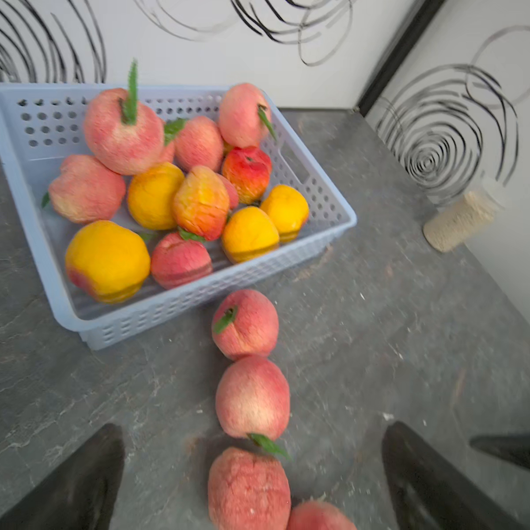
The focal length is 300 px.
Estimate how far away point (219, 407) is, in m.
0.254
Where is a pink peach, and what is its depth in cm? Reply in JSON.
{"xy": [247, 477], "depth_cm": 23.1}
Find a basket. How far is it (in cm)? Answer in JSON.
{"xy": [35, 115], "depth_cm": 31.5}
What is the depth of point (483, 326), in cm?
50.2
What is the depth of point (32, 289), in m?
0.285
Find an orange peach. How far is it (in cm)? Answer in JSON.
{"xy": [88, 190], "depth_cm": 29.0}
